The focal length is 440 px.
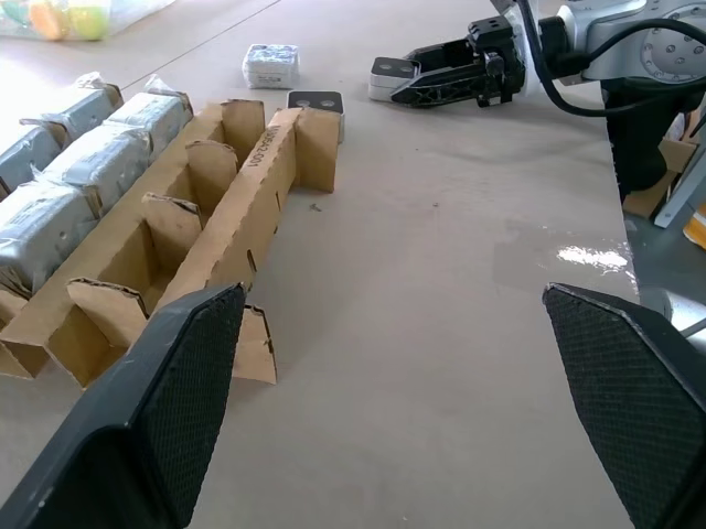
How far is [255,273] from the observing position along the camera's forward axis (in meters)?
0.210

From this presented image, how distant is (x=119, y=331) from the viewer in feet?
0.537

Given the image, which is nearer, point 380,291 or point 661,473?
point 661,473

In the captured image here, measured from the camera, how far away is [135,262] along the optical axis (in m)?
0.186

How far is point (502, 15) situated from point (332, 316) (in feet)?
0.905

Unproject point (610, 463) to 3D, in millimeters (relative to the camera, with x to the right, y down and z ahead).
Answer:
(46, 35, 77)

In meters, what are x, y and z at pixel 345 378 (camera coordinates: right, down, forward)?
(-0.003, 0.043, 0.170)

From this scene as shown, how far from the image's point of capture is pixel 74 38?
0.408 m

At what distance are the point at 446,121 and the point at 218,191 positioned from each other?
0.625 feet

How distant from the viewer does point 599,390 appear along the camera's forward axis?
80 mm

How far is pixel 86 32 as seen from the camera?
1.326ft

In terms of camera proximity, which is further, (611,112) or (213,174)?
(611,112)

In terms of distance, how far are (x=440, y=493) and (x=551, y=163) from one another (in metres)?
0.237

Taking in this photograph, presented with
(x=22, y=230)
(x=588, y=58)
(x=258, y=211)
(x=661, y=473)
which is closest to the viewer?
(x=661, y=473)

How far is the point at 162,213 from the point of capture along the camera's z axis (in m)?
0.183

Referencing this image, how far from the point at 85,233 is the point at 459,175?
0.699 ft

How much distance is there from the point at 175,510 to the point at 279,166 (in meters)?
0.185

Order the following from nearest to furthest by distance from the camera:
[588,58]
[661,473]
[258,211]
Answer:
[661,473] < [258,211] < [588,58]

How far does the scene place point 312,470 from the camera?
0.146 meters

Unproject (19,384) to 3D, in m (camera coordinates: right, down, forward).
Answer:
(-0.135, 0.047, 0.174)

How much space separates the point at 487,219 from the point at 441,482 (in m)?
0.154

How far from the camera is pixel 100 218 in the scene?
18.8 centimetres
